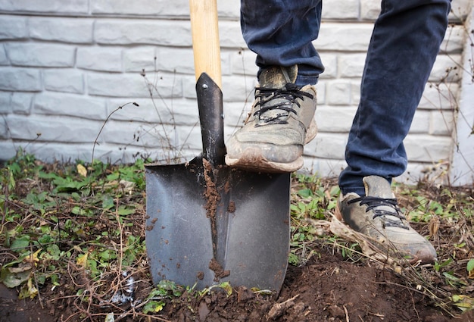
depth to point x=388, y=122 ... 1105 mm
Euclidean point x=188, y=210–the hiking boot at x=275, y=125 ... 180 mm
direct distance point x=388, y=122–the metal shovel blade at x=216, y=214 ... 316 mm
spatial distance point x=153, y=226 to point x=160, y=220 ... 14 mm
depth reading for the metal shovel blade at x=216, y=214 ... 1027 mm
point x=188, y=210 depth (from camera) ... 1031 mm
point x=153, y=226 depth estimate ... 1016 mm
